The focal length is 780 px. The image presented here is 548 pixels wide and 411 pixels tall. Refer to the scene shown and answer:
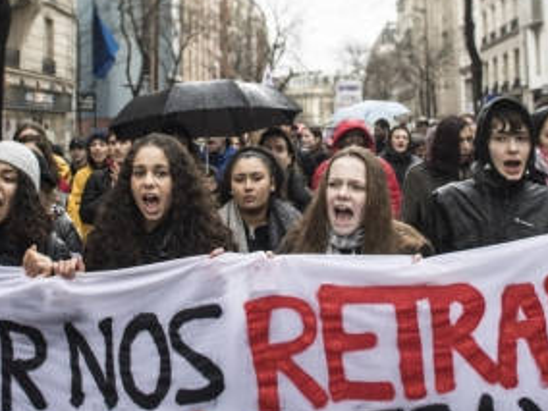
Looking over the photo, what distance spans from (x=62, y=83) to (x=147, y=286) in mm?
28156

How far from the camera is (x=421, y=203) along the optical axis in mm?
4904

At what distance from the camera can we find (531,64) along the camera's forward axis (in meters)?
38.9

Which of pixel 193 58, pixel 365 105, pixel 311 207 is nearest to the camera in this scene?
pixel 311 207

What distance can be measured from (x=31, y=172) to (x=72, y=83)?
2864 cm

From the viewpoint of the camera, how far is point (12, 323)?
273 centimetres

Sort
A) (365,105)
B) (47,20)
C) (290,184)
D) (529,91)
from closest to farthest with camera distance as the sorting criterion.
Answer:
(290,184) → (365,105) → (47,20) → (529,91)

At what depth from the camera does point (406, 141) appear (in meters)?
7.72

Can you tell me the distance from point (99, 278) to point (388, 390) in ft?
3.51

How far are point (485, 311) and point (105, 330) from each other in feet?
4.33

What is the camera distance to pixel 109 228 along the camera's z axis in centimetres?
320

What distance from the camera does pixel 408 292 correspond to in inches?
110

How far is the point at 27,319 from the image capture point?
273cm

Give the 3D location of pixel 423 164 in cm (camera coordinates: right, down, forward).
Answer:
(96, -27, 518)

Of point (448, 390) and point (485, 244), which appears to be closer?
point (448, 390)

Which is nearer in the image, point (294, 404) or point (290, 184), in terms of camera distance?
point (294, 404)

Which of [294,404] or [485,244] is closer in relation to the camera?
[294,404]

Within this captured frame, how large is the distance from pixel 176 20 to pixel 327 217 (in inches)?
1200

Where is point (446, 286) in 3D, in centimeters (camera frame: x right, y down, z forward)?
(59, 28, 279)

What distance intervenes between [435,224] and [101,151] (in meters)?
4.23

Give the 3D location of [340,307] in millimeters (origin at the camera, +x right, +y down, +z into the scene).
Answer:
(226, 354, 2770)

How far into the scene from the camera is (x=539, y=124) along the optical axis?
3948 millimetres

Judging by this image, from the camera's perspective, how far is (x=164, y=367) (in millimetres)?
2697
